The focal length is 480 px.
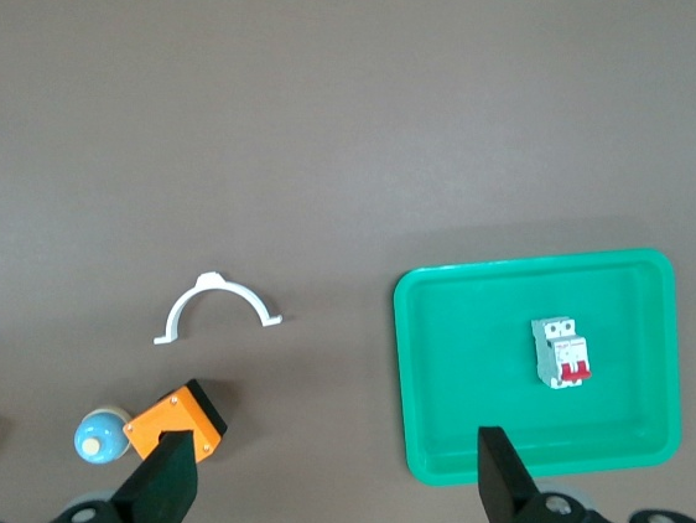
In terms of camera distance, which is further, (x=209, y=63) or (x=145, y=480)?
(x=209, y=63)

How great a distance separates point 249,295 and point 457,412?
29.2 cm

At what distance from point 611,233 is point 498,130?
0.614 ft

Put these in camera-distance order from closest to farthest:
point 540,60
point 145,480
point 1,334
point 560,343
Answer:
point 145,480, point 560,343, point 540,60, point 1,334

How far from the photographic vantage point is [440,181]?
0.571 metres

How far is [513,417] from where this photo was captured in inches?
23.08

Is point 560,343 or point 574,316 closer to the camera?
point 560,343

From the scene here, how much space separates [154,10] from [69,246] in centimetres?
29.6

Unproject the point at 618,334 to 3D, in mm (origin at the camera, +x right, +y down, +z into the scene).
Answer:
(335, 90, 576)

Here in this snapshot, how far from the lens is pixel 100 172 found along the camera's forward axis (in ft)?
1.902

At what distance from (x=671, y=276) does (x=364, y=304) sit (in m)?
0.363

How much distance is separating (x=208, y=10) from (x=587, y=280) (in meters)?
0.556

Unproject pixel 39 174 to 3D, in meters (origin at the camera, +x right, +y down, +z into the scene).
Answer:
(-0.367, -0.104, 0.582)

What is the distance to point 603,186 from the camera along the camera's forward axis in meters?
0.566

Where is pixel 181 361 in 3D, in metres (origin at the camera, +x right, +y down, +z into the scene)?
(-0.203, 0.122, 0.592)

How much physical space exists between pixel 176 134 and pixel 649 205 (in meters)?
0.577

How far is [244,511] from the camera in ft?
1.979

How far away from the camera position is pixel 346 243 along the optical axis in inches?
22.78

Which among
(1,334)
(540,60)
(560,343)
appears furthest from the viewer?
(1,334)

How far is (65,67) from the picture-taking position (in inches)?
22.55

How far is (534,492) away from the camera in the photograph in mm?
112

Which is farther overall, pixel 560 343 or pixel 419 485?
pixel 419 485

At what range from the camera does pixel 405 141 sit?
0.569m
